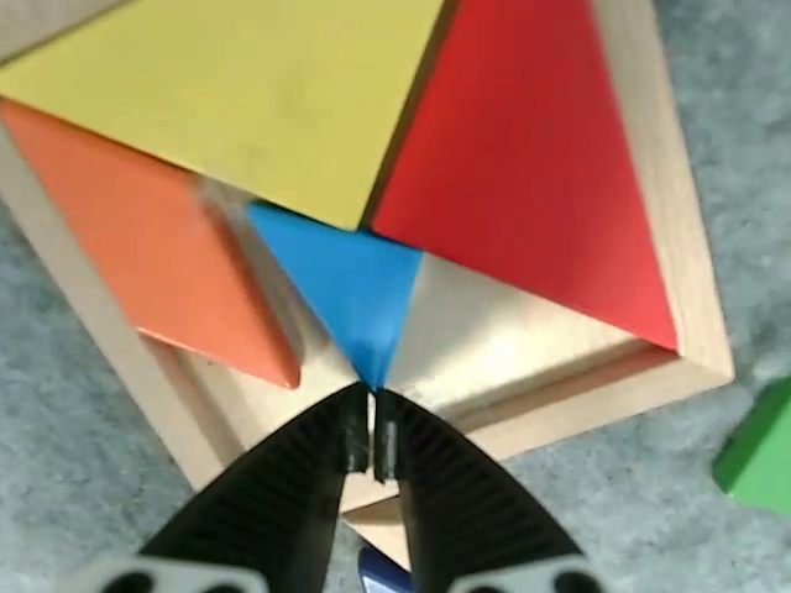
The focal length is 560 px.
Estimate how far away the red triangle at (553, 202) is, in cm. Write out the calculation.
Physical size ≈ 4.1 cm
Edges: (520, 287), (607, 69)
Apparent size = sqrt((607 - 520)^2 + (287 - 69)^2) = 235 px
Distance from the camera = focal length * physical size / apparent size = 560 * 4.1 / 235 = 9.8 cm
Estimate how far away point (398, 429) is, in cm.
10.8
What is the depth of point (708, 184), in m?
0.112
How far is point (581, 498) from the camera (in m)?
0.139
